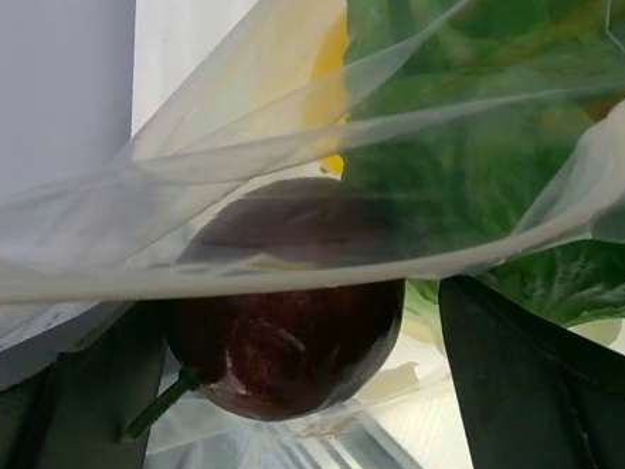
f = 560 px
Input: Is 8 cm more than the distance from the fingertips to the dark red fruit at (279, 364)?
Output: Yes
